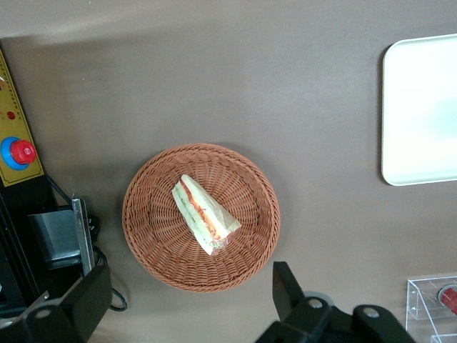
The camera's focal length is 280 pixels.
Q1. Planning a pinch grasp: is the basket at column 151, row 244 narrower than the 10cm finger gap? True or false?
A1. False

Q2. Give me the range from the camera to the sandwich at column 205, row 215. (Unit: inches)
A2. 18.1in

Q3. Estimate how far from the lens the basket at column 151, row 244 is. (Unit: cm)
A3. 55.1cm

